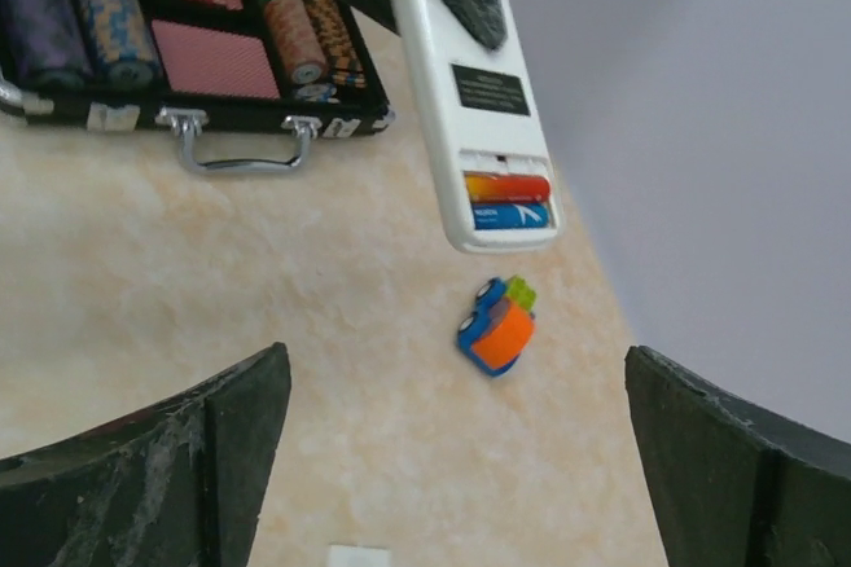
Input: Please say whether the toy car is narrow enough for gripper fingers that open to 4 cm.
Output: No.
Input: Going by the photo, to move the orange-red battery to where the black case at pixel (102, 110) is, would you go right or left?
Output: Left.
Input: can you tell me if the black case at pixel (102, 110) is down or up from the toy car in the picture?
Output: Up.
Input: Should the toy car go down or up in the frame in order to reach the orange-red battery?
Output: Up.
Input: Imagine someone sliding the toy car over to the black case at pixel (102, 110). Right or left, in the image?
Output: Left.
Input: The orange-red battery is the goal; which way does the toy car move relative to the camera: farther or closer?
Output: Closer.
Input: Suppose the orange-red battery doesn't move. Would the black case at pixel (102, 110) have to travel farther from the camera or closer to the camera to reach it?
Output: Closer.
